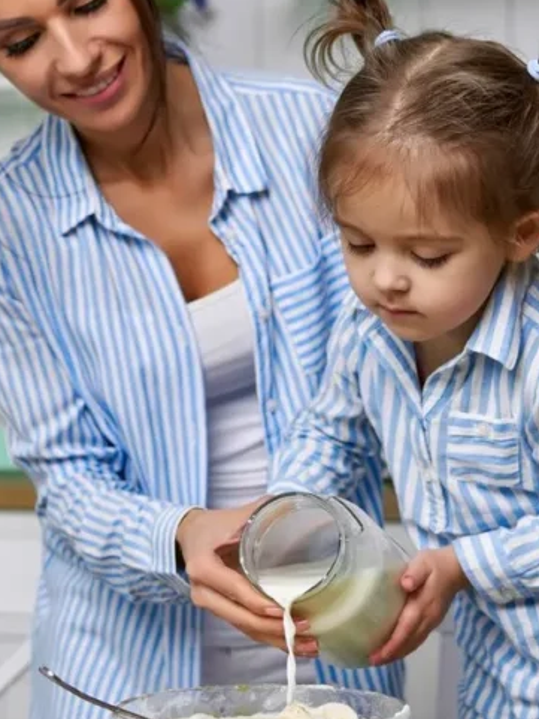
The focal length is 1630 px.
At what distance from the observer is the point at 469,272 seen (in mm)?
1394

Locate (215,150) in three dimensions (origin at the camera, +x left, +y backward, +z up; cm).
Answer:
(6, -176, 23)

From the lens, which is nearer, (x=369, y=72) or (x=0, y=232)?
(x=369, y=72)

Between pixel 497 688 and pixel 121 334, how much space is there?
0.54 metres

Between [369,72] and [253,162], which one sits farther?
[253,162]

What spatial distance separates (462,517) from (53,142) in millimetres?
639

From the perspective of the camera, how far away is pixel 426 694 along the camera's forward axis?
102 inches

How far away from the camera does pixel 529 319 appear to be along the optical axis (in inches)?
57.5

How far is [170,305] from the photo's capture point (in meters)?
1.72

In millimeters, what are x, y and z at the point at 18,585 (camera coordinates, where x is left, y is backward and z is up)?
(348, -2275, -313)

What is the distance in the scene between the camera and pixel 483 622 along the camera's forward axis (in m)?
1.56

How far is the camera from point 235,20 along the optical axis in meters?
3.28

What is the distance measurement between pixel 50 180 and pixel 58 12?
9.7 inches

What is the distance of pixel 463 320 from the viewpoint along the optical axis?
4.71ft

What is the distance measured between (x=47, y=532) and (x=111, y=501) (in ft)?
0.66

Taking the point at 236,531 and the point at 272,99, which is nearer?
the point at 236,531

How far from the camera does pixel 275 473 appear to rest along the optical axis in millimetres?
1636

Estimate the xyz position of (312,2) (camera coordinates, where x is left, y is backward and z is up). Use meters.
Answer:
(-0.09, -3.21, 0.70)

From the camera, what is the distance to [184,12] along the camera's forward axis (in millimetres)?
3265

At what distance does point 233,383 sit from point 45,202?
286 mm

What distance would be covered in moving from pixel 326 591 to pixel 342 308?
45cm
